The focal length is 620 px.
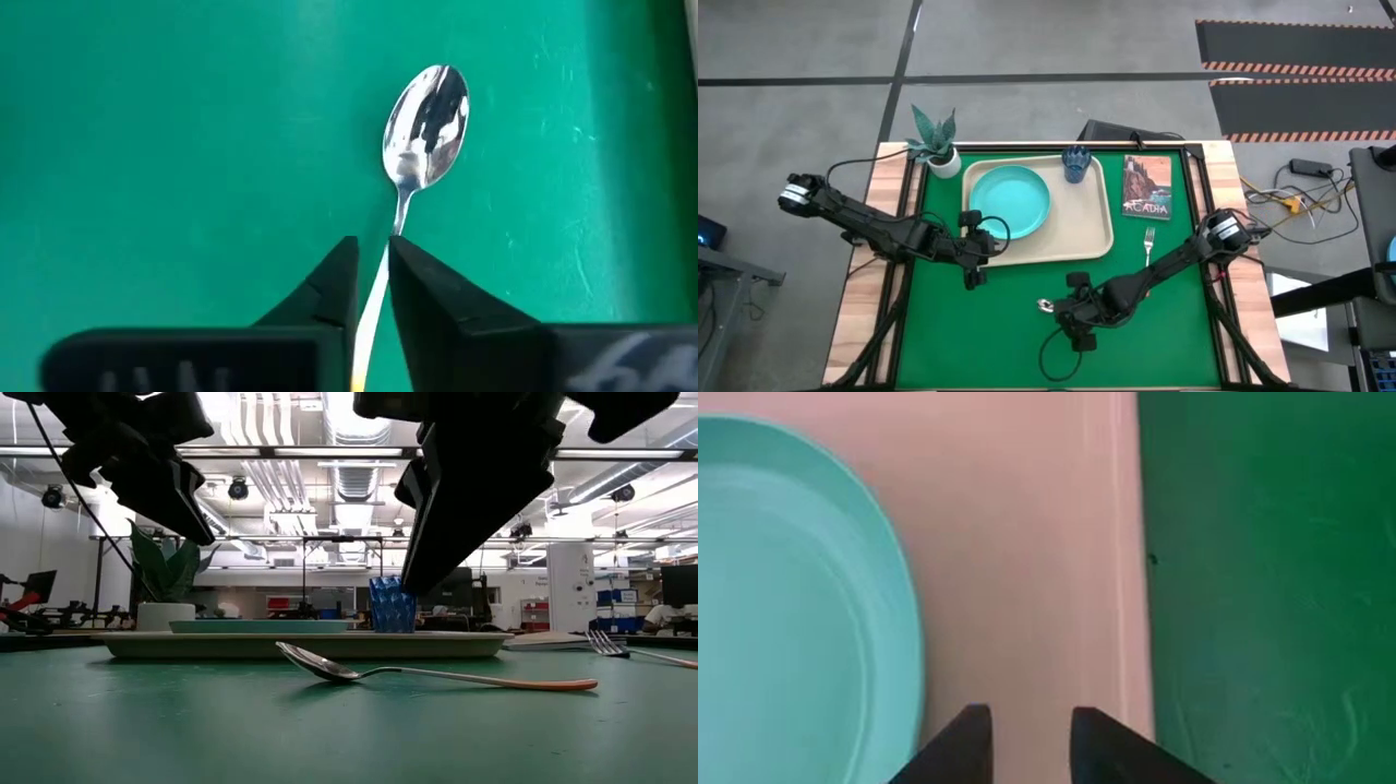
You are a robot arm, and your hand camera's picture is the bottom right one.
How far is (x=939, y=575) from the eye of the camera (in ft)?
0.902

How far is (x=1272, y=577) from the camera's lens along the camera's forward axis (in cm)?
27.4

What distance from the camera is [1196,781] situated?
7.7 cm

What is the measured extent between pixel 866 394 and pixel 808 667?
0.152 metres

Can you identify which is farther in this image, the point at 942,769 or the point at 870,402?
the point at 870,402

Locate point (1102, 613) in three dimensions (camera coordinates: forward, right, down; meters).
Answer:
(0.260, 0.022, 0.011)

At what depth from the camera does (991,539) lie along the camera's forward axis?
0.281 meters

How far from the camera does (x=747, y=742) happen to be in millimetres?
249

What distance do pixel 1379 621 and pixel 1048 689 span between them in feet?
0.439

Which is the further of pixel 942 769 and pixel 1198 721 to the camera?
pixel 1198 721

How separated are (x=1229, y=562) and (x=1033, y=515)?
87mm

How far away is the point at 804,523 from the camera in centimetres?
28.7

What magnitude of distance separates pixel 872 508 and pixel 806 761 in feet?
0.356

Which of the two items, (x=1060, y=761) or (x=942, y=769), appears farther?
(x=1060, y=761)

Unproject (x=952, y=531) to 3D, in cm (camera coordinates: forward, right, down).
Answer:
(28.4, -4.4, -2.6)

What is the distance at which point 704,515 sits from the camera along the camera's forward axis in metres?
0.299

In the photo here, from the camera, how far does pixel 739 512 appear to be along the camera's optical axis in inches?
11.71

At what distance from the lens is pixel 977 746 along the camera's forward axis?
8.5cm

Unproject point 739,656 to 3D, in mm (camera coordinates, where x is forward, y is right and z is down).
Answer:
(266, -139, 31)

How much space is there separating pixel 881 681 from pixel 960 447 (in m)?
0.123

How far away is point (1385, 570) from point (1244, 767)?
0.325ft
